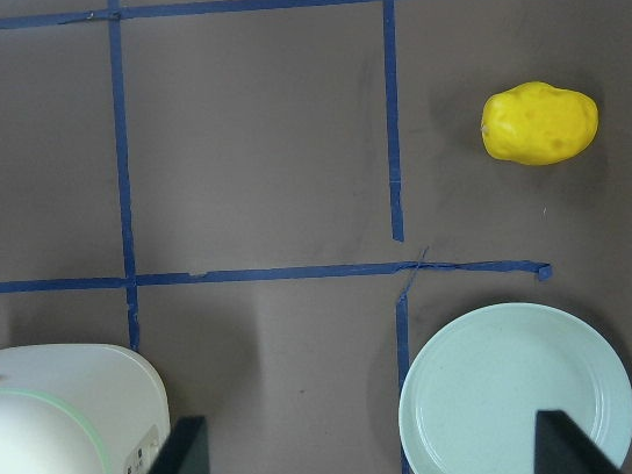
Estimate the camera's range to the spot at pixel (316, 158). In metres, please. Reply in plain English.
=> In camera coordinates, the spot at pixel (316, 158) has a depth of 0.479 metres.
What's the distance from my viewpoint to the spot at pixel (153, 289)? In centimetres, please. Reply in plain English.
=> The estimated depth of the spot at pixel (153, 289) from the camera is 50.1 centimetres.
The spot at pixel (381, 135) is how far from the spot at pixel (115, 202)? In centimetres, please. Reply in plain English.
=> The vector from the spot at pixel (115, 202) to the spot at pixel (381, 135) has a length of 25.0 centimetres.
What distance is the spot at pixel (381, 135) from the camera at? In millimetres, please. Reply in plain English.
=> The camera sees the spot at pixel (381, 135) at a depth of 473 millimetres.
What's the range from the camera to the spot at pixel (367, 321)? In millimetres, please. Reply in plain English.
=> Relative to the camera, the spot at pixel (367, 321) sits at a depth of 488 millimetres.
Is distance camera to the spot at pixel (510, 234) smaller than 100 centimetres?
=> yep
